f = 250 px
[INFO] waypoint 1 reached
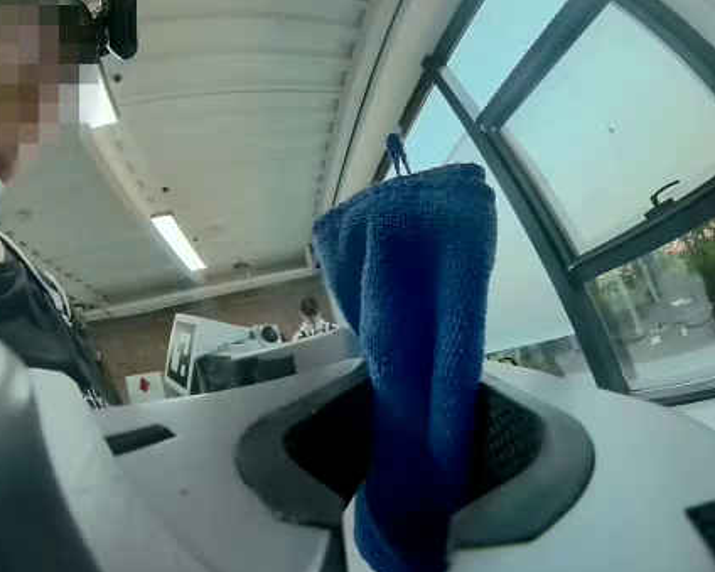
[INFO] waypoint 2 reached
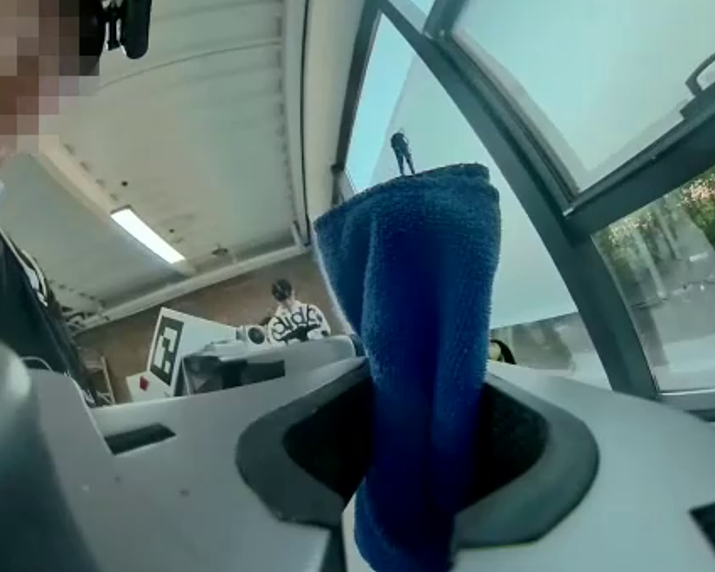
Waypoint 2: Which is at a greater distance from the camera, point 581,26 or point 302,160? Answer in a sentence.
When point 581,26 and point 302,160 are compared by camera distance, the farther is point 302,160.
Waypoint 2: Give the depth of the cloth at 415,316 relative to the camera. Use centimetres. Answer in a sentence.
From the lens, the cloth at 415,316 is about 8.2 centimetres away.
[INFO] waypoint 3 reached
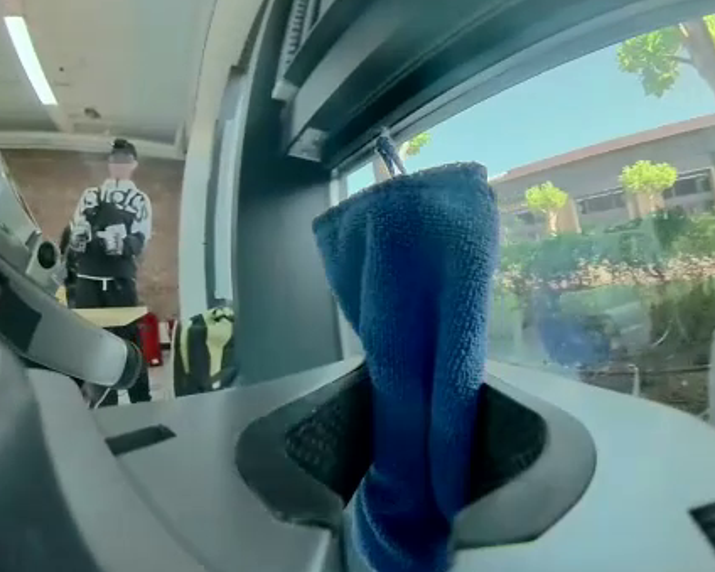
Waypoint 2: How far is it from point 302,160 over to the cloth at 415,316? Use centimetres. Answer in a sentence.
Between point 302,160 and the cloth at 415,316, the distance is 257.8 centimetres.
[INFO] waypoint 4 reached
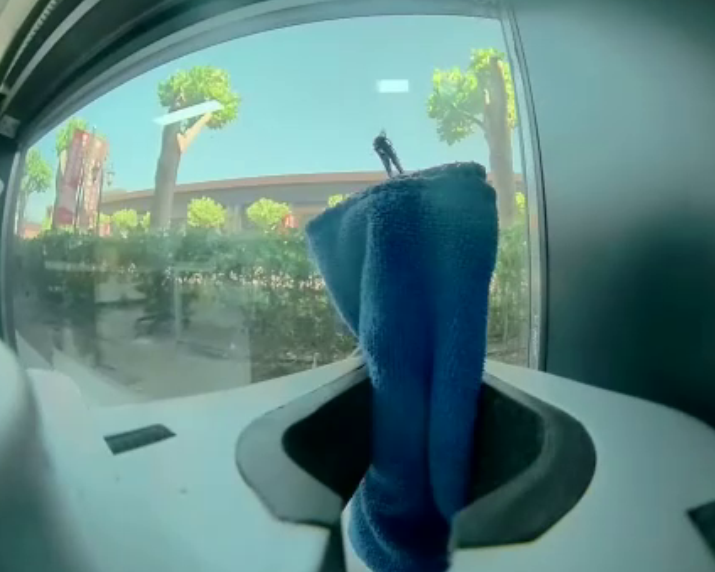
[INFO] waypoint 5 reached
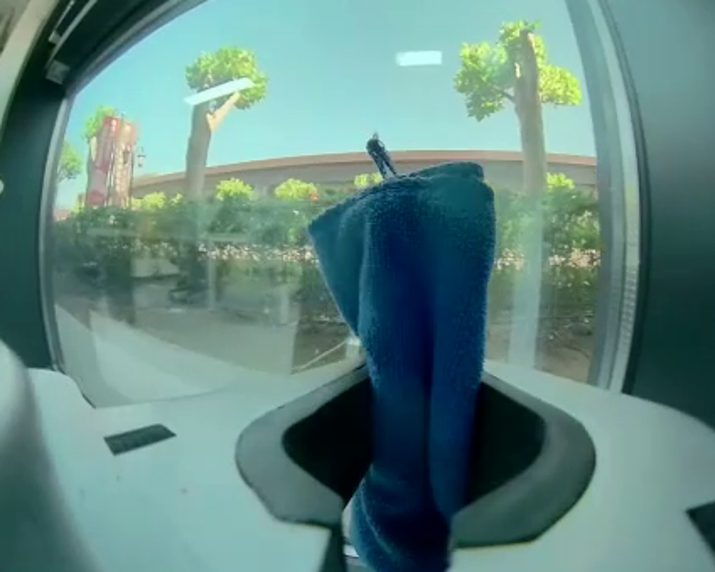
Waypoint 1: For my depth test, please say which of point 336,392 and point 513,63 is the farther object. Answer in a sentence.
Comparing point 513,63 and point 336,392, the more distant object is point 513,63.
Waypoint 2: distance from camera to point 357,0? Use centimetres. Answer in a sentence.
Point 357,0 lies at roughly 86.2 centimetres from the camera.
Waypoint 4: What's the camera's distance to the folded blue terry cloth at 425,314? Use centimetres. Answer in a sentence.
The depth at the folded blue terry cloth at 425,314 is 7.6 centimetres.
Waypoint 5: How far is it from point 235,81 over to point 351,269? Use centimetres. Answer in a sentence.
The straight-line distance between point 235,81 and point 351,269 is 36.8 centimetres.
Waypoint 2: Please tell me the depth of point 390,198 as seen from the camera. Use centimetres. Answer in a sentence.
From where the picture was taken, point 390,198 is about 8.0 centimetres away.
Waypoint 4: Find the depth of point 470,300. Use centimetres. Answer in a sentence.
The distance between the camera and point 470,300 comes out to 7.0 centimetres.
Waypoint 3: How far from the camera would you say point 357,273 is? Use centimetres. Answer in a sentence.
The depth at point 357,273 is 9.5 centimetres.
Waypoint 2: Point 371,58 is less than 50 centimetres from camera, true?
No
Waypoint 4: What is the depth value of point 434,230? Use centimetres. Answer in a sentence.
Point 434,230 sits 7.2 centimetres from the camera.
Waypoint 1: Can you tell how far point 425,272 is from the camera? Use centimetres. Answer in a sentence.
Looking through the camera, point 425,272 is about 7.8 centimetres away.
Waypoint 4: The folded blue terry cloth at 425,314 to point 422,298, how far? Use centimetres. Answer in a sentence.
In the real scene, the folded blue terry cloth at 425,314 and point 422,298 are separated by 0.5 centimetres, point to point.
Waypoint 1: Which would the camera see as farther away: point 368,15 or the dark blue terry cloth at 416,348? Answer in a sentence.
Comparing how far point 368,15 and the dark blue terry cloth at 416,348 are from the camera, the farther is point 368,15.
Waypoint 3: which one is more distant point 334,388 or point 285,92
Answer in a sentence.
Comparing point 285,92 and point 334,388, the more distant object is point 285,92.
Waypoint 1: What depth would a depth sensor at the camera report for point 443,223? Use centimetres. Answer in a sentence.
Point 443,223 sits 7.3 centimetres from the camera.
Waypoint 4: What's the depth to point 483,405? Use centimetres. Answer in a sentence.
The depth at point 483,405 is 7.4 centimetres.
